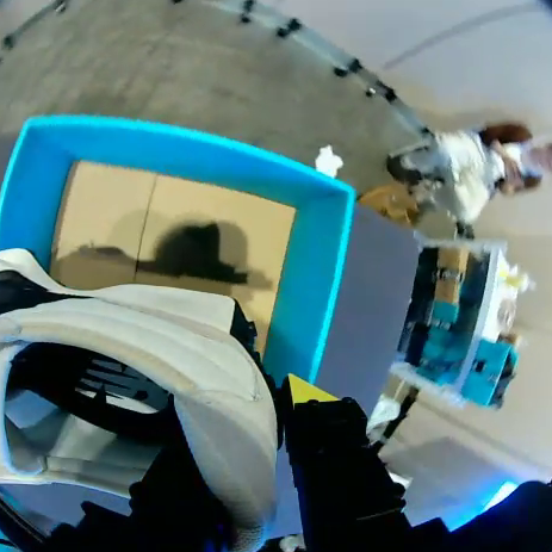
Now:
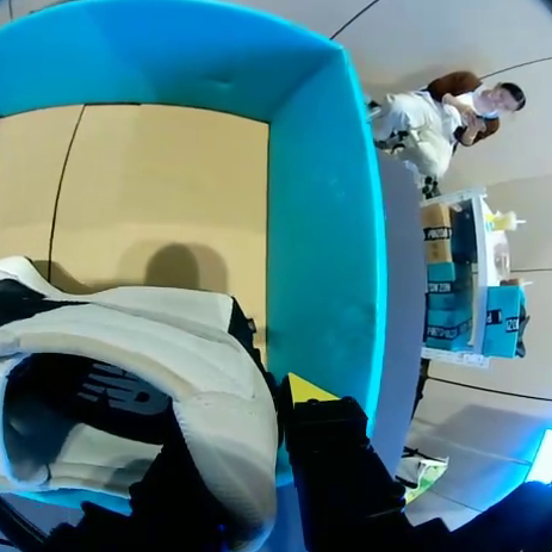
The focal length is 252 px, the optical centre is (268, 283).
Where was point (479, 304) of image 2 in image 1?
[471, 350]
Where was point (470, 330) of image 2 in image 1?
[458, 370]
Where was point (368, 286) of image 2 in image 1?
[309, 357]
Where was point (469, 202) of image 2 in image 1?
[487, 254]
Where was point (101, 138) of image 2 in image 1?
[173, 208]
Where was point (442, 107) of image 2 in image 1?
[489, 153]
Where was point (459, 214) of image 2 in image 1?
[477, 262]
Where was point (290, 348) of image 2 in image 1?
[273, 367]
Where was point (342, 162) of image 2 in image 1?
[320, 283]
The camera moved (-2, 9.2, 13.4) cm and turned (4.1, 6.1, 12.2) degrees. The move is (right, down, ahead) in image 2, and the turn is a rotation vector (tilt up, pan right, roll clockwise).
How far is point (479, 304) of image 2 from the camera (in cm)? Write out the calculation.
Match in image 1: (471, 350)
Lens distortion: too large to triangulate
Depth: about 77.2 cm
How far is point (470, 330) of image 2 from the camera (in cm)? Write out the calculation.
Match in image 1: (458, 370)
Lens distortion: too large to triangulate
Depth: about 104.0 cm
